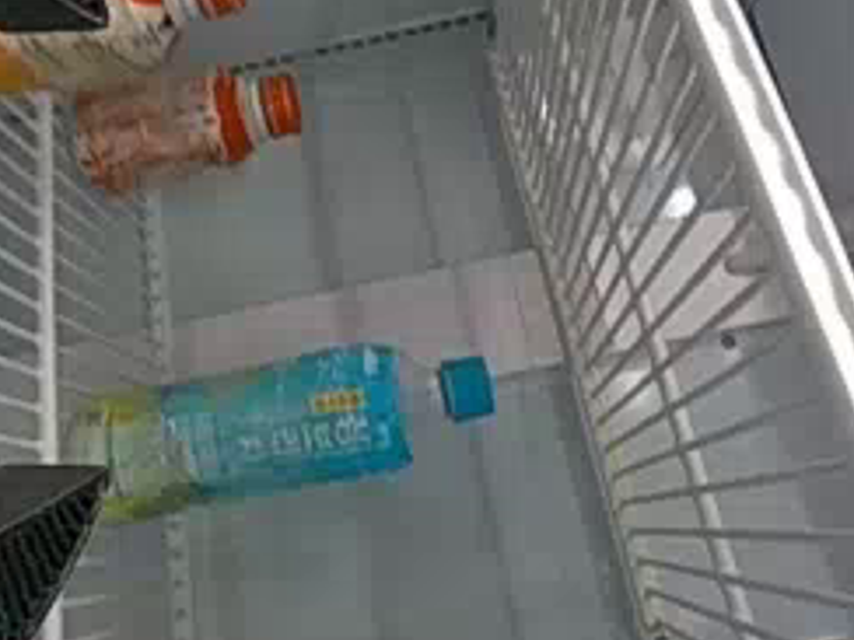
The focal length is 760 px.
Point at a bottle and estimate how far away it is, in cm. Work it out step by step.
Location: (281, 428)
Opposite edges: (270, 364), (294, 488)
Span in pixels = √((294 - 270)² + (488 - 364)²) = 126 px
True span ≈ 5.9 cm
Distance = focal length · true span / span in pixels = 760 · 5.9 / 126 = 35.6 cm
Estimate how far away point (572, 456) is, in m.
0.505
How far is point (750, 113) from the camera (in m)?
0.196
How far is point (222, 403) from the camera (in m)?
0.360
